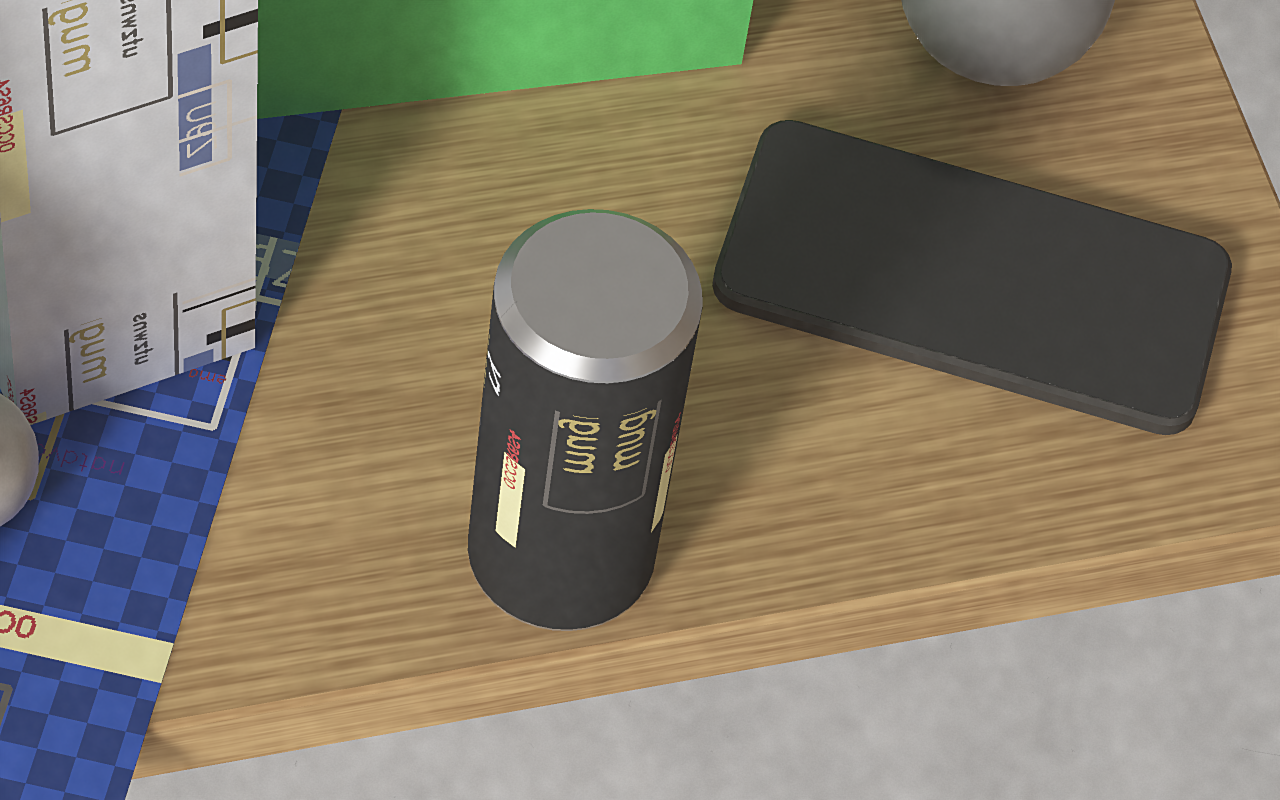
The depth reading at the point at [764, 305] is 42.9 in.
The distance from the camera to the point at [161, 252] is 39.8 in.
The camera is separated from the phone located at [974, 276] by 43.4 in.
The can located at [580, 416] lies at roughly 36.9 in from the camera.
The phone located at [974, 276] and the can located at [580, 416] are 8.1 in apart.
